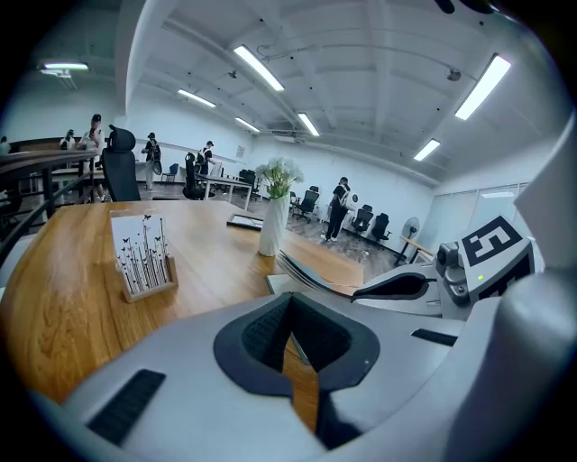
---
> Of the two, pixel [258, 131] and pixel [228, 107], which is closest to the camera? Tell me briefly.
Closer: pixel [228, 107]
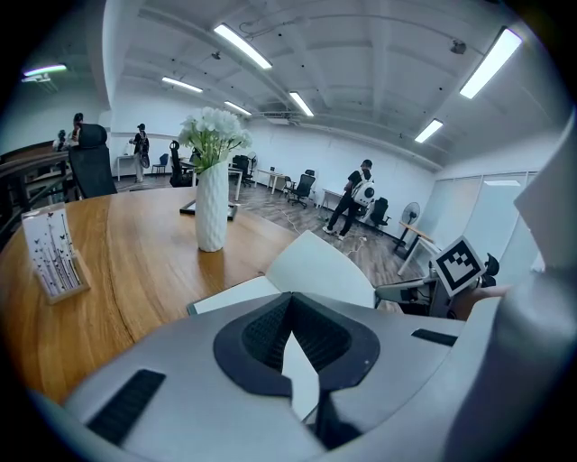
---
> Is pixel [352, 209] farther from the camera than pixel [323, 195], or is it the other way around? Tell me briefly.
That's pixel [323, 195].
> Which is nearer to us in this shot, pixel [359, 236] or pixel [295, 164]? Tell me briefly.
It's pixel [359, 236].
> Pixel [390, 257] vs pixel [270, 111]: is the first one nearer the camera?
Yes
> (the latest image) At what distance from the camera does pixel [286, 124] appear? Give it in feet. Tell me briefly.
The depth is 15.8 feet.
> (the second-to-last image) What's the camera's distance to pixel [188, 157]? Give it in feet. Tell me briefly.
6.7 feet, roughly.
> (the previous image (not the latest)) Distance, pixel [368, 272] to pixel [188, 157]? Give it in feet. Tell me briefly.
My estimate is 13.2 feet.
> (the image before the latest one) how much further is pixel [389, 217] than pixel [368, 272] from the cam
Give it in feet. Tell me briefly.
Roughly 5.8 feet.
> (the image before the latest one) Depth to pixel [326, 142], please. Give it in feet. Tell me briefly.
Pixel [326, 142] sits about 14.8 feet away.
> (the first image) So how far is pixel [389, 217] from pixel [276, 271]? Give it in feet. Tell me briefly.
approx 16.6 feet
